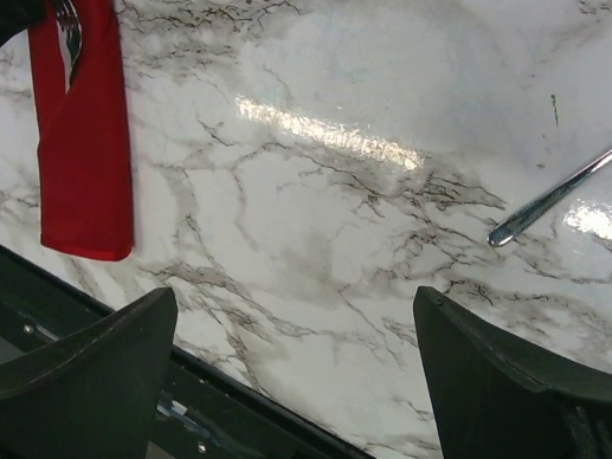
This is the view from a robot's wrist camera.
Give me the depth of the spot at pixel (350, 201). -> 0.260 m
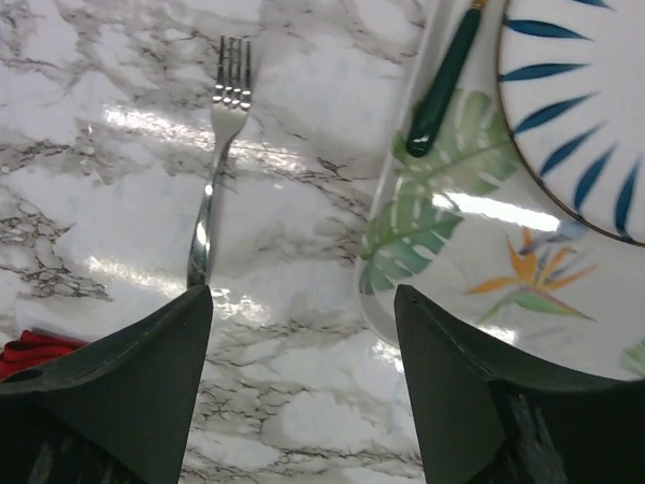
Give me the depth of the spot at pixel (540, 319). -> 0.259 m
